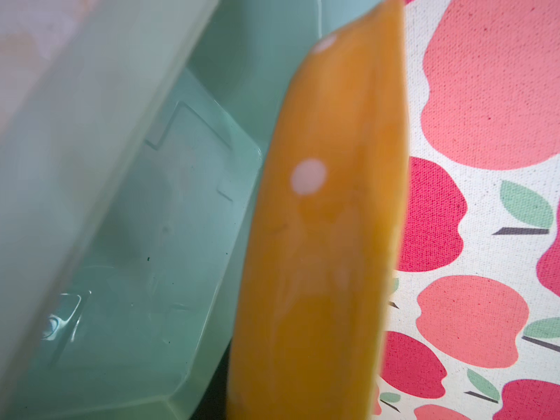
viewer distance to point [509, 316] = 13.8 inches.
viewer distance to point [479, 213] = 12.0 inches.
nearer the camera, point [510, 272] or point [444, 293] = Point [510, 272].
measured distance point [479, 213] to point [428, 48] = 7.7 inches.
which nearer point [417, 385] or point [413, 304] = Point [413, 304].
camera-to-point [428, 48] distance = 9.9 inches.
